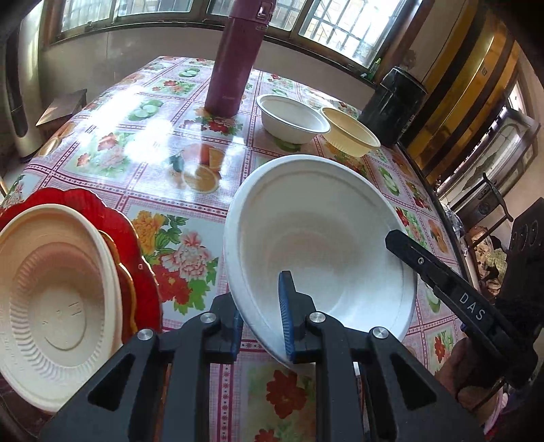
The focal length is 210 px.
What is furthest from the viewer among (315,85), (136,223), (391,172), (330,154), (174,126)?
(315,85)

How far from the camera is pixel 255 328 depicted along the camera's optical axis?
0.079 m

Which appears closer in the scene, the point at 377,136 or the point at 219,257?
the point at 219,257

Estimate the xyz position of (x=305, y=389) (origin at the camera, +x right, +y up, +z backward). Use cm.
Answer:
(3.5, -13.5, -12.7)

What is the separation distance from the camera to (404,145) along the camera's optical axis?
1246 millimetres

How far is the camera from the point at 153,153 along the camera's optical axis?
0.224 m

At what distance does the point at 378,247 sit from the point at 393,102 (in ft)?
1.743

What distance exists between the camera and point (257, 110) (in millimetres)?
371

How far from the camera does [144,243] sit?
6.35 inches

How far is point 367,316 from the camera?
138 millimetres

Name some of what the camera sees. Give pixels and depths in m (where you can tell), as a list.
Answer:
- red plate (101, 217): 0.115 m
- large white bowl (319, 238): 0.173 m
- cream plate (51, 299)
- counter (163, 143): 0.240 m

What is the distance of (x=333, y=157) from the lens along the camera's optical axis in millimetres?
346

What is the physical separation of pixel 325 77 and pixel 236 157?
1231 mm

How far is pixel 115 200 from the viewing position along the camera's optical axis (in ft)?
0.566

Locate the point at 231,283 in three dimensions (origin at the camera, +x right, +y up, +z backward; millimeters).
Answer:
(-13, -27, -89)

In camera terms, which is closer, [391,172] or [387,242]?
[387,242]

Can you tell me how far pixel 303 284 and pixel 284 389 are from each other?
90 mm

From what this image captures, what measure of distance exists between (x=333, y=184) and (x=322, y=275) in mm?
76
